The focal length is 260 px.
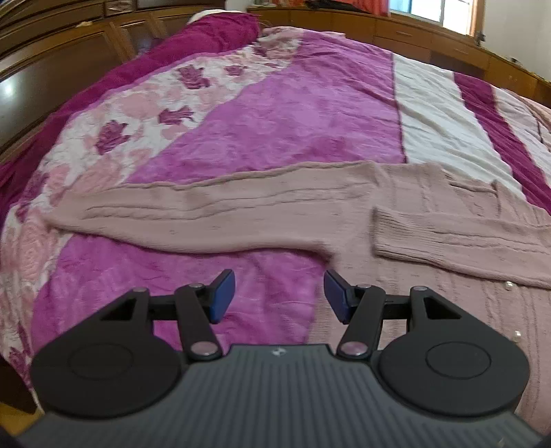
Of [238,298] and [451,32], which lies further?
[451,32]

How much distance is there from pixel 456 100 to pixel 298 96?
594 millimetres

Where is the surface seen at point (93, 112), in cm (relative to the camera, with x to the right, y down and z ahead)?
(-41.8, -22.1, 43.0)

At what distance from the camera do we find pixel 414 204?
318mm

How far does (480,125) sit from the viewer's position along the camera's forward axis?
54.8cm

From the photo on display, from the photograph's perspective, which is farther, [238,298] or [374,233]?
[374,233]

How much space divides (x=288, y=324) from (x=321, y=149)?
288mm

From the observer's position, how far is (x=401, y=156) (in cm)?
40.9

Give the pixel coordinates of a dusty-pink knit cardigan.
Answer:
(432,283)

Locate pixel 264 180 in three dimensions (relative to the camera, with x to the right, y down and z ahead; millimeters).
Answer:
(-20, -43, 349)

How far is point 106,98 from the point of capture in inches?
18.37

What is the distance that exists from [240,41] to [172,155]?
891mm

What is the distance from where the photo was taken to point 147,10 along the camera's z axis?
2.733 ft

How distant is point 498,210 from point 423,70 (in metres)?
0.814

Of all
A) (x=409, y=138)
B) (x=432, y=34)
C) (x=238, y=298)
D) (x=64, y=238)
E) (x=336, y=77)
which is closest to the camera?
(x=238, y=298)

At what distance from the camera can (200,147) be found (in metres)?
0.422

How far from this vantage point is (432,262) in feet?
0.795

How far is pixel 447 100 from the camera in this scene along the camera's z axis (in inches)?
25.23
